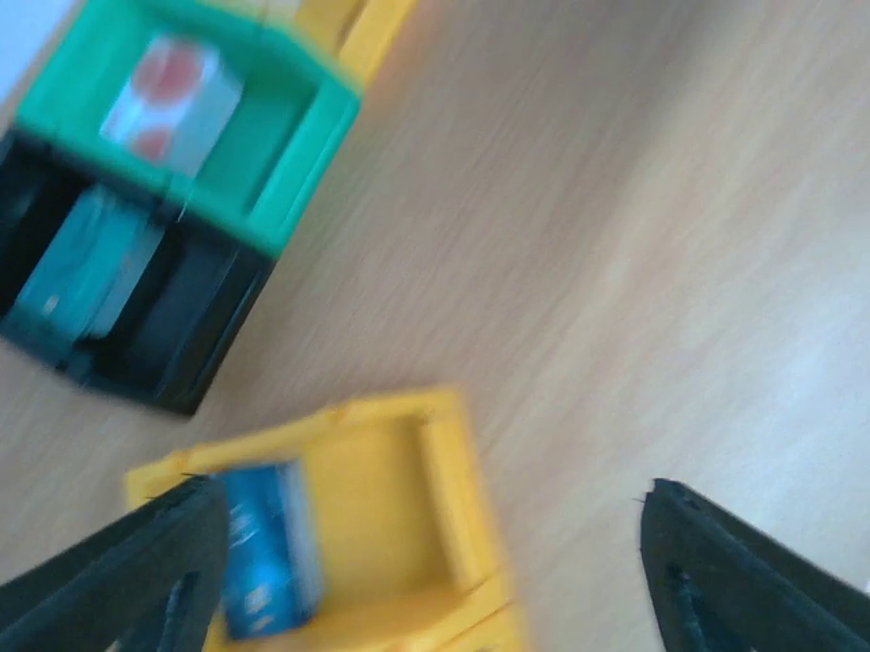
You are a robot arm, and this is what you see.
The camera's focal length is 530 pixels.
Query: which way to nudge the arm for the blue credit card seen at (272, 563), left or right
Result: left
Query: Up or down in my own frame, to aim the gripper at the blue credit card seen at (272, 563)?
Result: down
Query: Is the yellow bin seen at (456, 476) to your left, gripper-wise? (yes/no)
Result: no
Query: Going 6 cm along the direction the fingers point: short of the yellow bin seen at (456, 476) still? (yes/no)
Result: yes
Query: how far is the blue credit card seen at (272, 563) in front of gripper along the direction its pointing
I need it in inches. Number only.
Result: 5.6
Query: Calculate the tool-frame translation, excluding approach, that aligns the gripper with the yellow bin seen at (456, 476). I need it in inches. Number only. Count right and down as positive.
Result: [0.4, 5.1]
